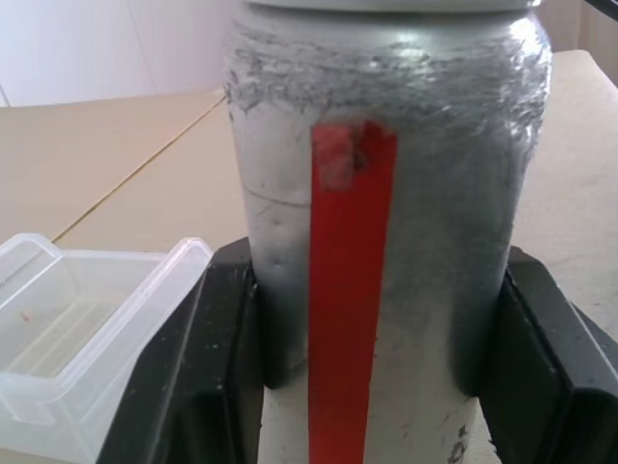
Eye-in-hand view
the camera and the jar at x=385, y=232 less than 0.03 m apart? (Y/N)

N

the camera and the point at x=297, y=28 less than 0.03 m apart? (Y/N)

N

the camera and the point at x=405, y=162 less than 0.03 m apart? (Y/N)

N

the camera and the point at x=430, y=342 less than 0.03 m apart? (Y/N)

N

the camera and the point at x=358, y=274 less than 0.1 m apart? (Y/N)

Y

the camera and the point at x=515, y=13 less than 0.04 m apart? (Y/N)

N

